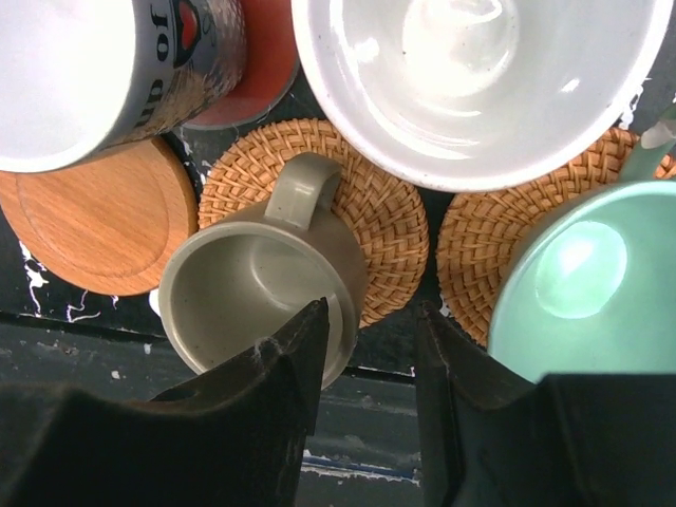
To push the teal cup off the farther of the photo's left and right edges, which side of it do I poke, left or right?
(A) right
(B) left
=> (A)
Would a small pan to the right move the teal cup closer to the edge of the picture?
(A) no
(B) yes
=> (A)
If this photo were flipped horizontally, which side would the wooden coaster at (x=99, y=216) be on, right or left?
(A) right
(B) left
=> (A)
